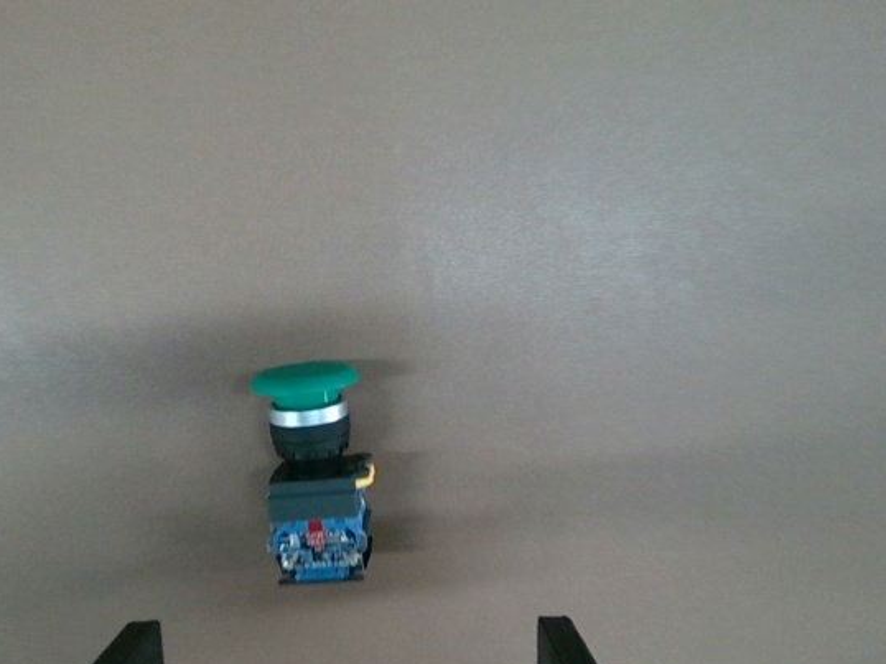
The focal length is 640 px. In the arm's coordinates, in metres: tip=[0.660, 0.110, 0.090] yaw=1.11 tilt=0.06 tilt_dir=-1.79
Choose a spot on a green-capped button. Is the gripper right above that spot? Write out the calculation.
Green-capped button: at (302, 386)
Spot straight below the gripper: (372, 536)
Error right in the image: about -0.024 m
Error up in the image: about 0.055 m
Image right, in the arm's axes = (cos(yaw), sin(yaw)) = (cos(1.11), sin(1.11)) = (0.445, 0.896)
Image up, in the arm's axes = (-sin(yaw), cos(yaw)) = (-0.896, 0.445)
Move = error right * image right + error up * image up = -0.024 * (0.445, 0.896) + 0.055 * (-0.896, 0.445) = (-0.060, 0.003) m
New position = tip + move = (0.660, 0.110) + (-0.060, 0.003) = (0.600, 0.113) m
Distance to move = sqrt((-0.060)^2 + 0.003^2) = 0.060 m
Lined up (within 0.02 m)? 0.060 >= 0.02, so no
